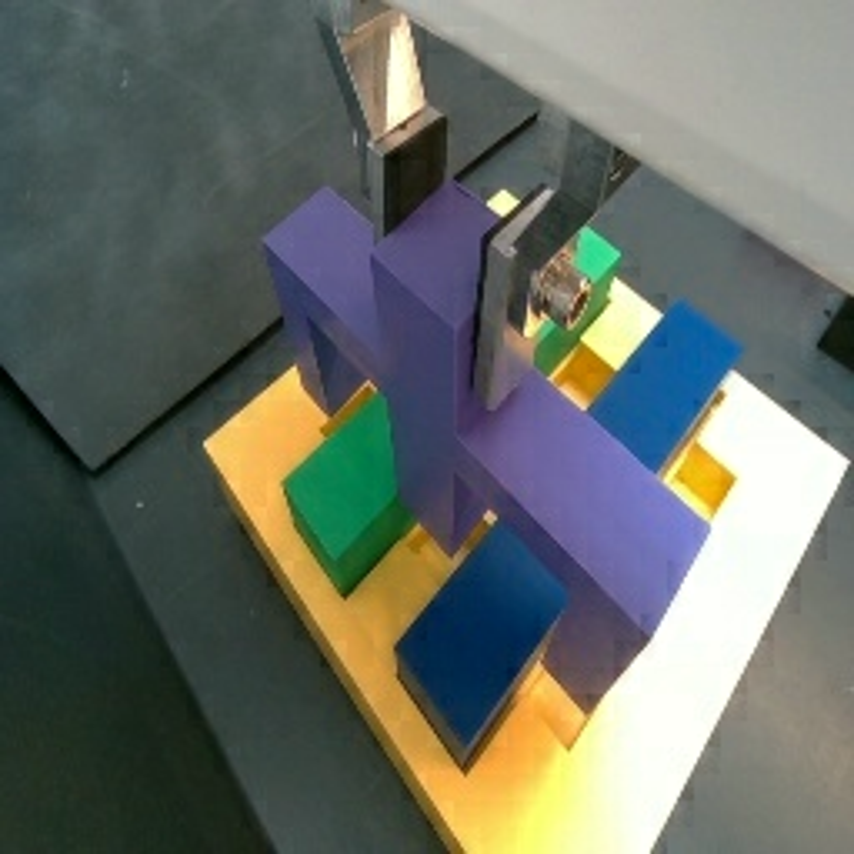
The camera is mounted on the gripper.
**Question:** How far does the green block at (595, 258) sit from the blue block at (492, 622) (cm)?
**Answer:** 16.8

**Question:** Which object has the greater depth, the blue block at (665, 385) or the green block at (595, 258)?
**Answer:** green block

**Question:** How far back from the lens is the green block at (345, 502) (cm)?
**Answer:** 21.9

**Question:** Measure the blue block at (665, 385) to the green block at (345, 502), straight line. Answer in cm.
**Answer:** 15.4

